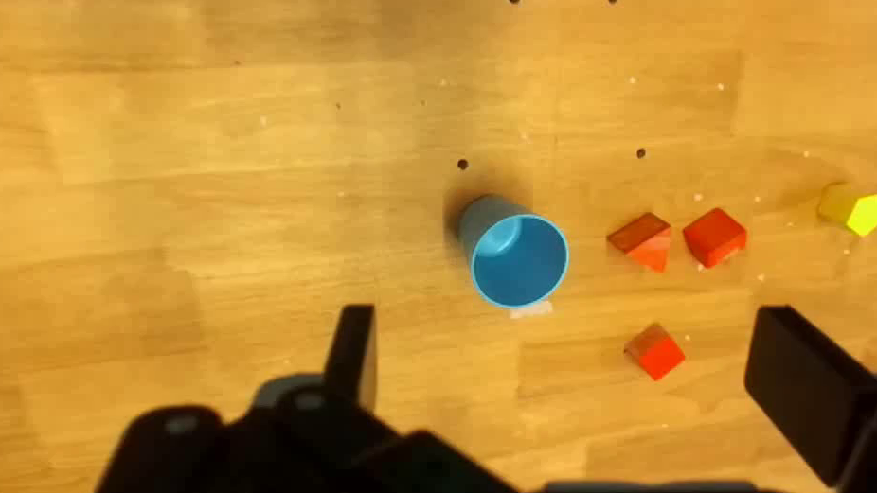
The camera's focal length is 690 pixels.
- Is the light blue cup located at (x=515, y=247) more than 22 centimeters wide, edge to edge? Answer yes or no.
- No
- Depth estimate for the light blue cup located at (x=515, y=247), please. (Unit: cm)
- Somewhere near 59.9 centimeters.
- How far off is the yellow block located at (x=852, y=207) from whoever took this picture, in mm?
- I'd estimate 643 millimeters.
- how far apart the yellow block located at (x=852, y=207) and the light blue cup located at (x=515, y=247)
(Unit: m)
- Roughly 0.322 meters in a straight line.
